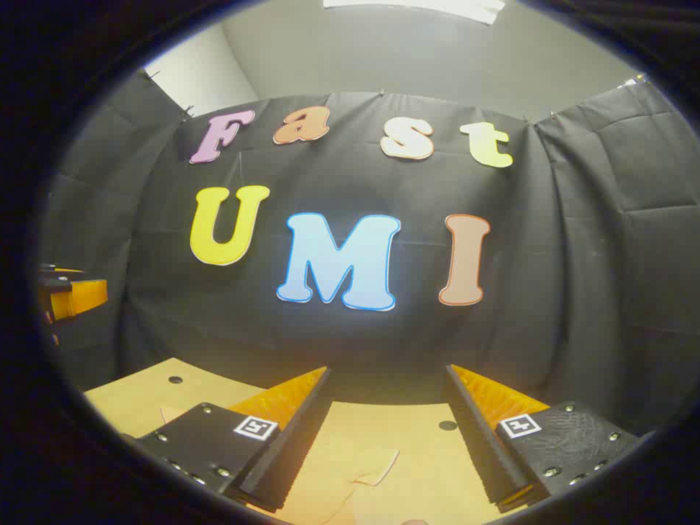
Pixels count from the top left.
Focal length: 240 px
Operator: Work out whether the surface at (333,174) or the surface at (271,351) is the more distant one.
A) the surface at (333,174)
B) the surface at (271,351)
Robot: A
Operator: Which is the more distant of the surface at (474,304) and the surface at (335,442)?
A) the surface at (474,304)
B) the surface at (335,442)
Robot: A
Operator: Report the depth value at the surface at (450,346).
A) 9.3 inches
B) 15.5 inches
C) 25.8 inches
D) 43.0 inches
Robot: C
